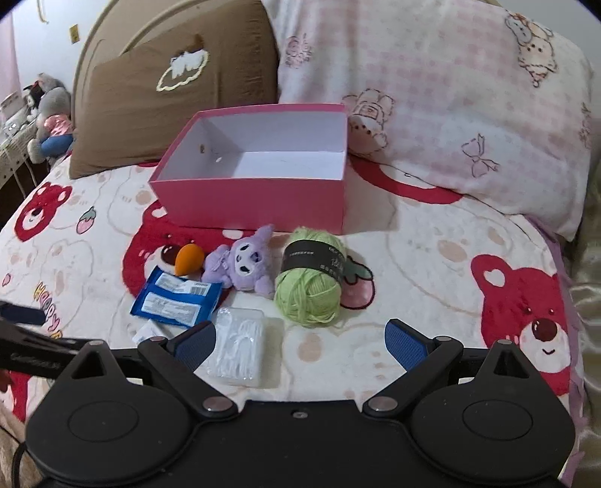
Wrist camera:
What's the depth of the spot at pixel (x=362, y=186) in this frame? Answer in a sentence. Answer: Its depth is about 18 inches.
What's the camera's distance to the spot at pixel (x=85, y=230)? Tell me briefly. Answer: 19 inches, roughly.
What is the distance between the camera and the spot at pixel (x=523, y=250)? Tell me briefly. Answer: Roughly 14 inches from the viewpoint.
